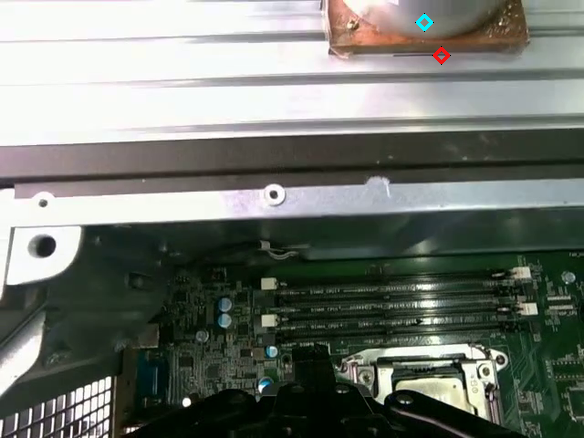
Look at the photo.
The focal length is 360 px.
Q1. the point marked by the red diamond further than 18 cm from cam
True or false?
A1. true

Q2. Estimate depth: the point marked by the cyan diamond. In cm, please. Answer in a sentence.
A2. Judging by eye, the point marked by the cyan diamond is 26.6 cm from the camera.

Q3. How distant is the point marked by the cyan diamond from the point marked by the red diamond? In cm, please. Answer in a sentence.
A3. In the real scene, the point marked by the red diamond and the point marked by the cyan diamond are separated by 3.1 cm, point to point.

